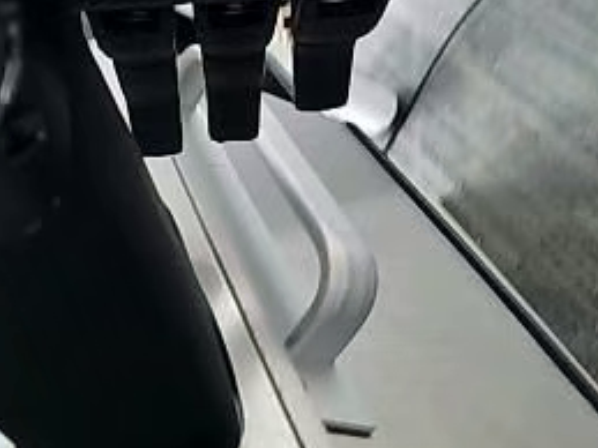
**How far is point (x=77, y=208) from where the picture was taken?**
6.5 cm

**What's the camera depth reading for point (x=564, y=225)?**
80.3 cm

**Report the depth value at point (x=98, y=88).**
6.6 cm

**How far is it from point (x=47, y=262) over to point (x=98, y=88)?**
1.8 cm

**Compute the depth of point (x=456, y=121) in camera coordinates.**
97.1 cm

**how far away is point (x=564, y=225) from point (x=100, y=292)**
78.4 cm

